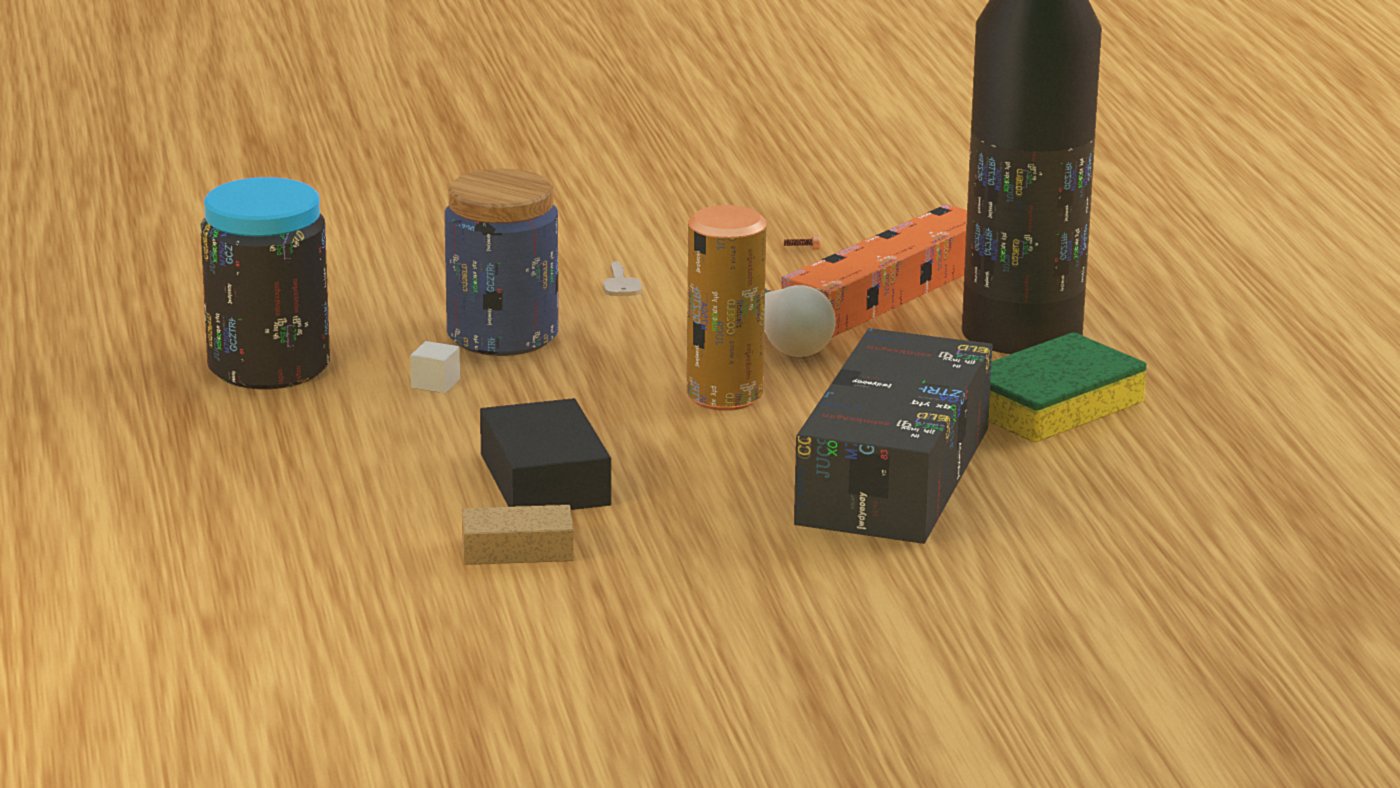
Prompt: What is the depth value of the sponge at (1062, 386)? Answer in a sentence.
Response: Looking through the camera, the sponge at (1062, 386) is about 2.33 meters away.

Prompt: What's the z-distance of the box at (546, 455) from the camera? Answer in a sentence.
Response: In this image, the depth of the box at (546, 455) is roughly 2.21 meters.

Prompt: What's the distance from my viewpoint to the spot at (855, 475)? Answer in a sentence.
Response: The camera sees the spot at (855, 475) at a depth of 2.18 meters.

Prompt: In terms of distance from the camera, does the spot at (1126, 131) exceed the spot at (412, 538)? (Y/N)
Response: Y.

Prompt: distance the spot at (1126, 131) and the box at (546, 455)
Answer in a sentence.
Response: The box at (546, 455) lies at a distance from the spot at (1126, 131) of about 0.86 meters.

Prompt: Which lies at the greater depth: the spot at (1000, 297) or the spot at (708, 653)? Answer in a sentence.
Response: Of the spot at (1000, 297) and the spot at (708, 653), the camera is farther from the spot at (1000, 297).

